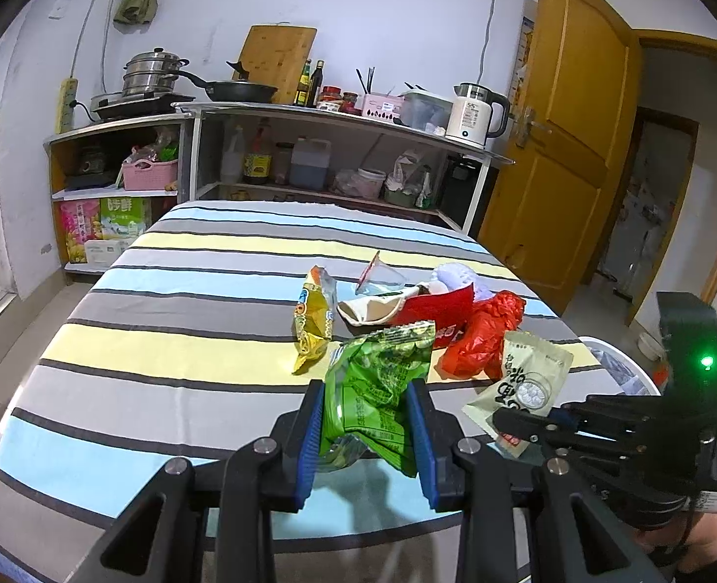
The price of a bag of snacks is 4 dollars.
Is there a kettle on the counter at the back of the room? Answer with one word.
Yes
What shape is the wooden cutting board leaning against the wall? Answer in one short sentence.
The cutting board is roughly rectangular.
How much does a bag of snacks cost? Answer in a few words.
4 dollars
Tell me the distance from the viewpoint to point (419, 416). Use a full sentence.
The camera sees point (419, 416) at a depth of 9.1 cm.
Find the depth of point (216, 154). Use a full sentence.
The camera sees point (216, 154) at a depth of 106.0 cm.
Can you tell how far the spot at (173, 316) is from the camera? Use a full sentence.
The camera is separated from the spot at (173, 316) by 21.9 cm.
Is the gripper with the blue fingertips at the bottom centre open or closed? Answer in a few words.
It is open.
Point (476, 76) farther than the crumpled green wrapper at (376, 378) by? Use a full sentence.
Depth-wise, point (476, 76) exceeds the crumpled green wrapper at (376, 378) by 102.5 cm.
